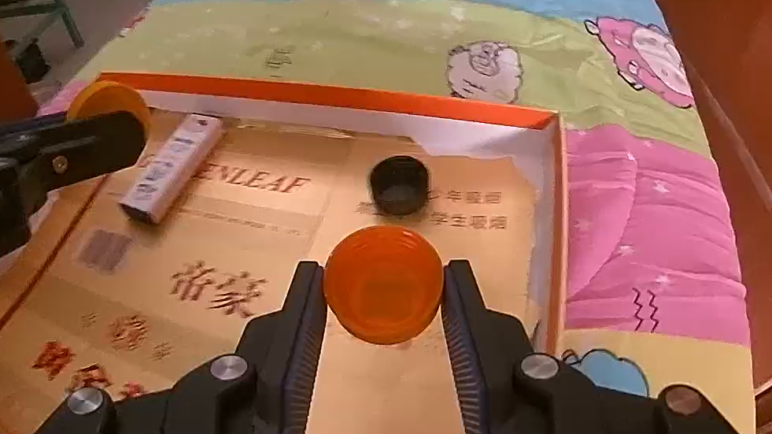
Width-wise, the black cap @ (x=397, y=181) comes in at 3 cm.
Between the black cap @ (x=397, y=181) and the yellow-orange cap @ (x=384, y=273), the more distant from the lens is the black cap.
